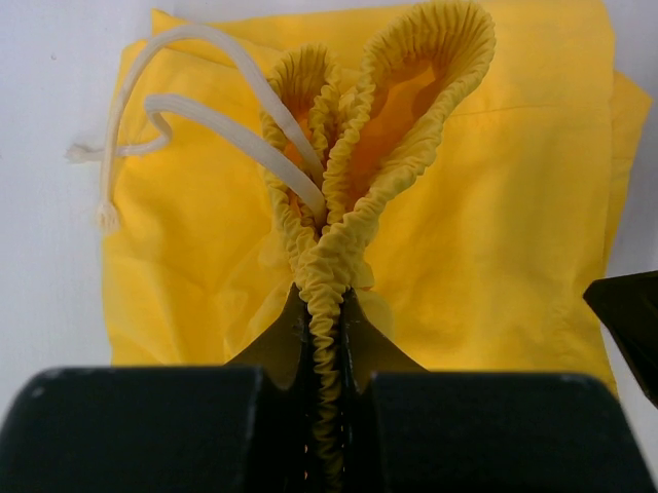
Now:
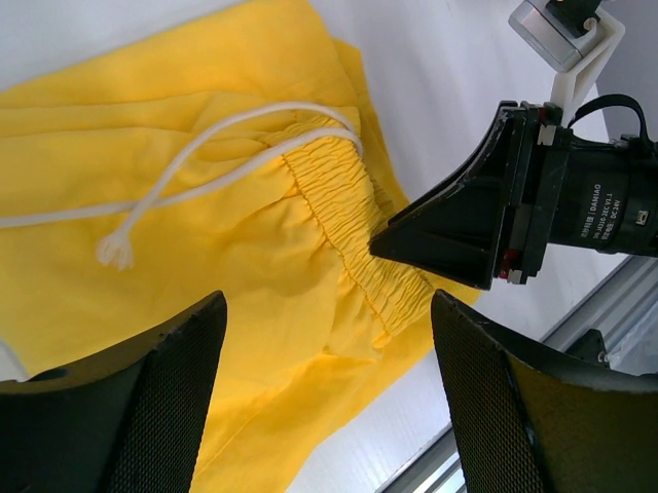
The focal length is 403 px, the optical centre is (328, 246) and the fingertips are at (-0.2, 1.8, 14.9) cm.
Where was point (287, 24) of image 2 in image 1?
[560, 33]
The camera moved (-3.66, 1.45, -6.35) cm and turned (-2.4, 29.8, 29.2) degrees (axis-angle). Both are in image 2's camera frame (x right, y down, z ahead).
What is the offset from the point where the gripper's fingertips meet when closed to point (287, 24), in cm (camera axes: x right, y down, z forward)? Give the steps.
In image 1: (560, 33)
Lens distortion: small
Corrected for the turn = (560, 33) rotated by (2.4, -29.8, -29.2) degrees = (214, -3)
Disparity in x = 214 - 287 = -73 px
Pixels from centre = 214 - 328 = -114 px
Depth = (focal length * move right - pixels from centre * move ahead) / disparity = (403 * (-3.66) - (-114) * (-6.35)) / (-73) = (-1474.98 - 723.9) / (-73) = -2198.88 / (-73) = 30.1 cm
Right of the camera ~ -3.1 cm
Down from the camera ~ -16.8 cm
Offset = (right, down, depth) - fingertips = (-3.1, -16.8, 30.1) - (-0.2, 1.8, 14.9) = (-2.9, -18.6, 15.2) cm
If I closed now, would that point be between the fingertips? no
